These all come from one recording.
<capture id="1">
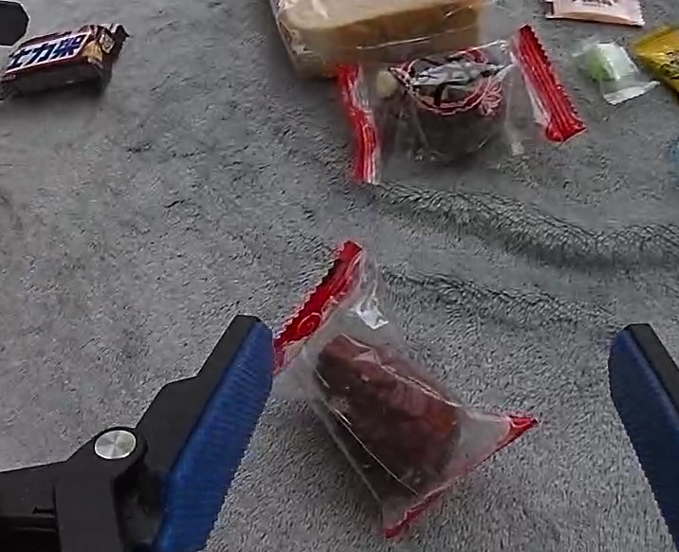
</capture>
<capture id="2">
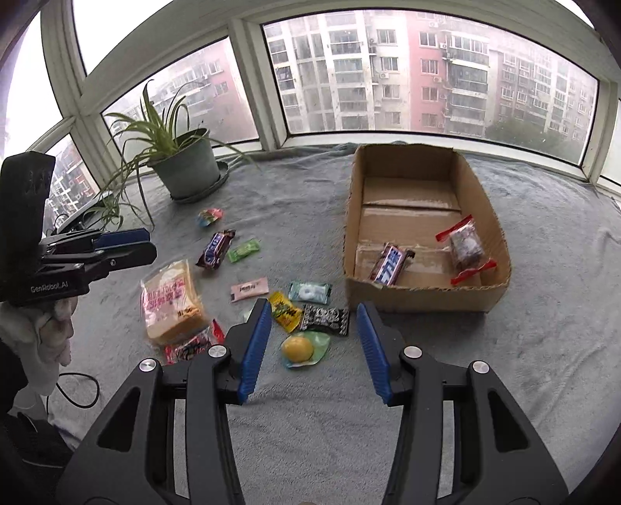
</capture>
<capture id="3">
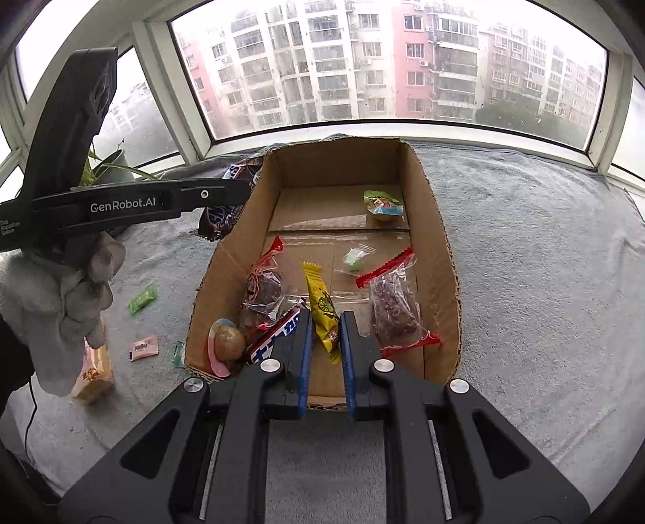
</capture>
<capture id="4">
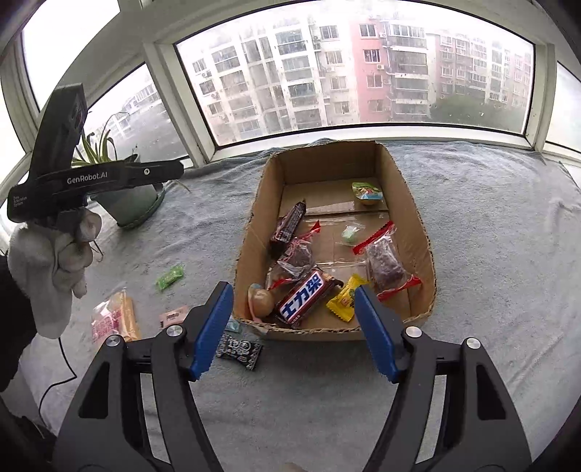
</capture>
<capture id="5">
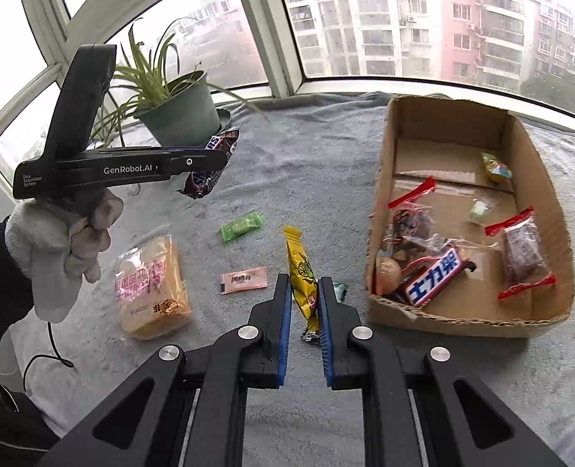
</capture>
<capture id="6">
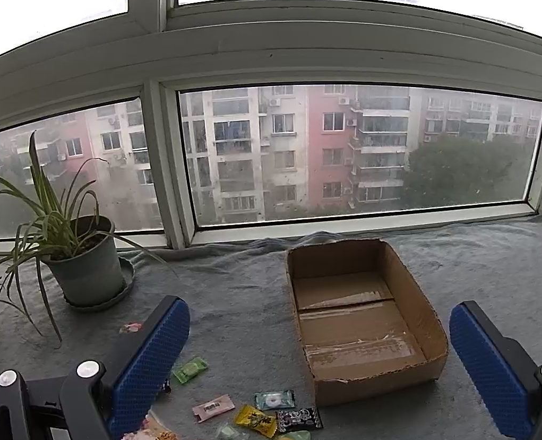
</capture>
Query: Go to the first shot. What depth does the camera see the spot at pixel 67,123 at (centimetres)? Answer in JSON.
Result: {"result_cm": 25.4}
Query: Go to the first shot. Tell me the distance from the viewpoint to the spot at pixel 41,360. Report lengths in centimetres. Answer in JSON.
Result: {"result_cm": 20.6}
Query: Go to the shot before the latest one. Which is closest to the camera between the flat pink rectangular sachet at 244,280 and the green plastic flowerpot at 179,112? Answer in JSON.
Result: {"result": "flat pink rectangular sachet"}
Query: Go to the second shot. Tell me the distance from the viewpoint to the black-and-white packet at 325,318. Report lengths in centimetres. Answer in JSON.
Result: {"result_cm": 23.7}
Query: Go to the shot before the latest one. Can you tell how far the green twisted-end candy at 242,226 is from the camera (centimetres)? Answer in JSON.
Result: {"result_cm": 28.4}
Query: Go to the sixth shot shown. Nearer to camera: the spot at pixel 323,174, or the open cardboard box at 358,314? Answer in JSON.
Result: {"result": "open cardboard box at 358,314"}
